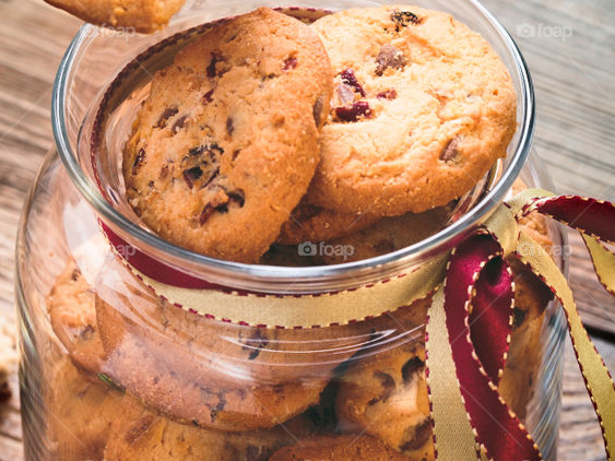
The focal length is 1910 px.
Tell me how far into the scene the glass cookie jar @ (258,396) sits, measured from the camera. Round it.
approx. 45 cm

